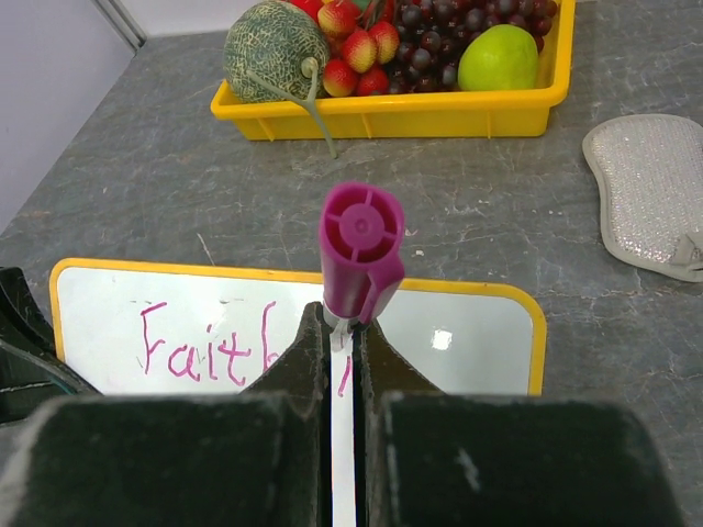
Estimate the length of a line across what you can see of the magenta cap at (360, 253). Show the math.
Physical span ≈ 1.1 cm
Endpoints: (321, 253), (398, 253)
Span in pixels = 398 − 321 = 77 px
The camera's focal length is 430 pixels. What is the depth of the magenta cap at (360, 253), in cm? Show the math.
Distance = focal length × physical span / span in pixels = 430 × 1.1 / 77 = 6.1 cm
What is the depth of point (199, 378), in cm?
25.8
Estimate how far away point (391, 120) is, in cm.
43.1
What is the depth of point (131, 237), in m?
0.520
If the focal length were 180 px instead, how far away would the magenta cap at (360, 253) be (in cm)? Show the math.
Distance = focal length × physical span / span in pixels = 180 × 1.1 / 77 = 2.6 cm
